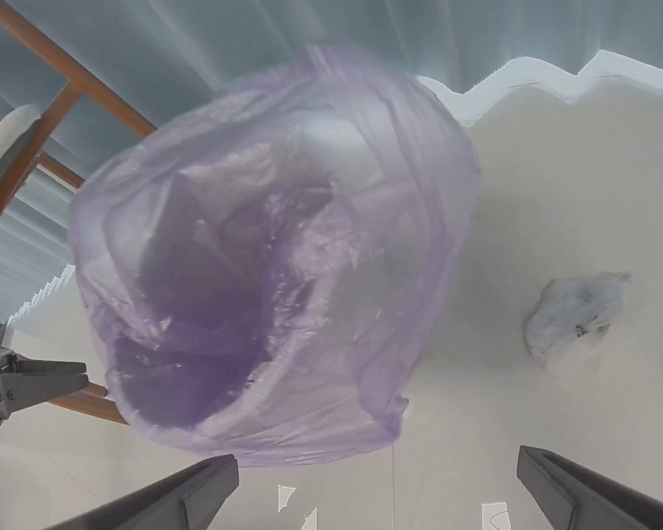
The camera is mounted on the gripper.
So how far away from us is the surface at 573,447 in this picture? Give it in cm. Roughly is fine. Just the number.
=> 20
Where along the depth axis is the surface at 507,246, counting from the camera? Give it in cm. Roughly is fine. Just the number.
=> 34
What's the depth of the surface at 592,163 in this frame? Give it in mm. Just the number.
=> 337
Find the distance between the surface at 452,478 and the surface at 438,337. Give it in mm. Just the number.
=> 157
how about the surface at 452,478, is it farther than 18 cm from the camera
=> Yes
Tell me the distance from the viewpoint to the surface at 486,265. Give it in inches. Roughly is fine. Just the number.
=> 14
